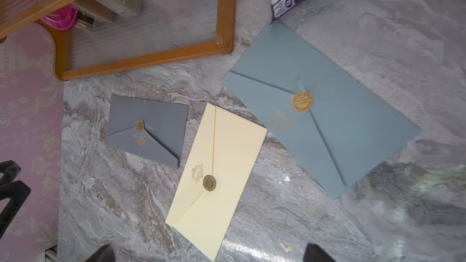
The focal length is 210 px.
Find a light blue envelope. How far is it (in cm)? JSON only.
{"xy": [319, 109], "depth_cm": 26.3}
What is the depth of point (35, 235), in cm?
60.4
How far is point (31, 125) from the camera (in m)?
0.581
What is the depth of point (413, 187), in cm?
21.9
